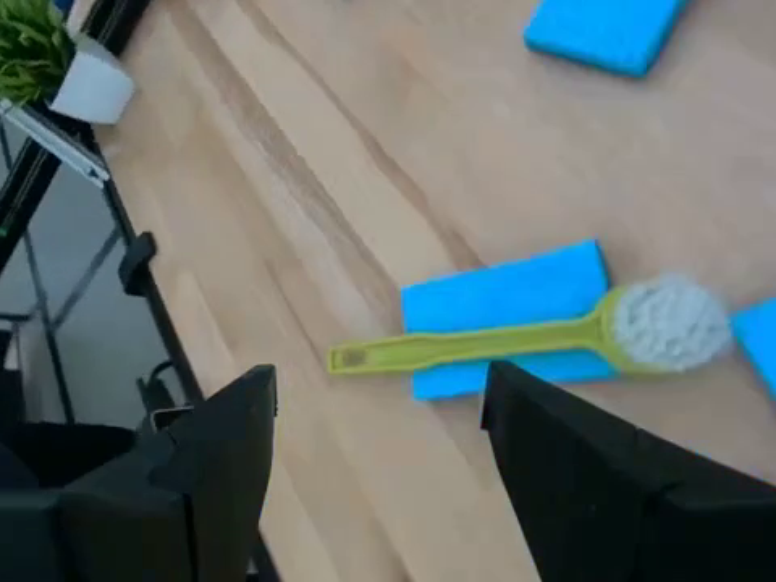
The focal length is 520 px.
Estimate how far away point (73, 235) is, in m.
2.403
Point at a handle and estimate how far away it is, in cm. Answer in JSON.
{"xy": [411, 353], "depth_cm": 28.1}
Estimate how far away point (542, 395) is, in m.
0.087
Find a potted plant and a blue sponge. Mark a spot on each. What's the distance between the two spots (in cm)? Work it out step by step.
Potted plant: pixel (34, 65), depth ≈ 46.5 cm
Blue sponge: pixel (608, 33), depth ≈ 24.0 cm
Offset across the image ≈ 40.2 cm
Depth offset = 46.5 − 24.0 = 22.5 cm
Distance = √(offset across the image² + depth offset²) = √(40.2² + 22.5²) = 46.1 cm
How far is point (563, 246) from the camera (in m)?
0.256
